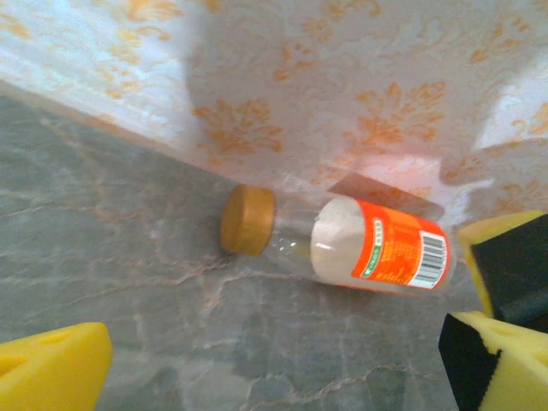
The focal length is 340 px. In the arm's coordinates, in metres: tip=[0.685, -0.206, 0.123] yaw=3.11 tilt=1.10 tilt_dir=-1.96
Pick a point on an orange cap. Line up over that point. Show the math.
Orange cap: pixel (250, 209)
Where the gripper would land: (163, 362)
Offset right in the picture ≈ 0.021 m
Offset up in the picture ≈ 0.072 m
Picture right, in the arm's axes = (cos(yaw), sin(yaw)) = (cos(3.11), sin(3.11)) = (-1.000, 0.032)
Picture up, in the arm's axes = (-sin(yaw), cos(yaw)) = (-0.032, -1.000)
Move = offset right × picture right + offset up × picture up = 0.021 × (-1.000, 0.032) + 0.072 × (-0.032, -1.000) = (-0.023, -0.071) m
Target = tip + move = (0.685, -0.206) + (-0.023, -0.071) = (0.662, -0.277) m
Length of the move = √((-0.023)² + (-0.071)²) = 0.075 m
Lined up before the move (within 0.02 m)? 0.075 ≥ 0.02, so no
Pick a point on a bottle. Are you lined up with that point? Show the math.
Bottle: pixel (334, 239)
Where the gripper would land: (163, 362)
Offset right in the picture ≈ 0.075 m
Offset up in the picture ≈ 0.066 m
Picture right, in the arm's axes = (cos(yaw), sin(yaw)) = (cos(3.11), sin(3.11)) = (-1.000, 0.032)
Picture up, in the arm's axes = (-sin(yaw), cos(yaw)) = (-0.032, -1.000)
Move = offset right × picture right + offset up × picture up = 0.075 × (-1.000, 0.032) + 0.066 × (-0.032, -1.000) = (-0.077, -0.064) m
Target = tip + move = (0.685, -0.206) + (-0.077, -0.064) = (0.608, -0.270) m
Length of the move = √((-0.077)² + (-0.064)²) = 0.100 m
Lined up (within 0.02 m)? 0.100 ≥ 0.02, so no
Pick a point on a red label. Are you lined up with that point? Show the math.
Red label: pixel (406, 252)
Where the gripper would land: (163, 362)
Offset right in the picture ≈ 0.123 m
Offset up in the picture ≈ 0.065 m
Picture right, in the arm's axes = (cos(yaw), sin(yaw)) = (cos(3.11), sin(3.11)) = (-1.000, 0.032)
Picture up, in the arm's axes = (-sin(yaw), cos(yaw)) = (-0.032, -1.000)
Move = offset right × picture right + offset up × picture up = 0.123 × (-1.000, 0.032) + 0.065 × (-0.032, -1.000) = (-0.125, -0.061) m
Target = tip + move = (0.685, -0.206) + (-0.125, -0.061) = (0.560, -0.267) m
Length of the move = √((-0.125)² + (-0.061)²) = 0.139 m
Lined up (within 0.02 m)? 0.139 ≥ 0.02, so no
